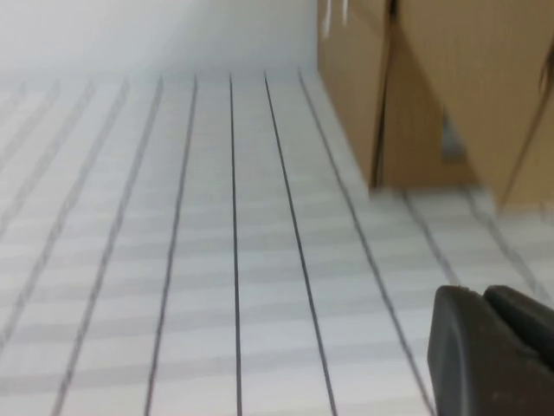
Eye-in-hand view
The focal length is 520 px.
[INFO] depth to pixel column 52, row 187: 0.48 m
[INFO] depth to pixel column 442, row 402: 0.11 m
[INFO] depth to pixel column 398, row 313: 0.32 m
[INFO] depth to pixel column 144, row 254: 0.39 m
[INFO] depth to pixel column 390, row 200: 0.44 m
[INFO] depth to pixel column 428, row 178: 0.43 m
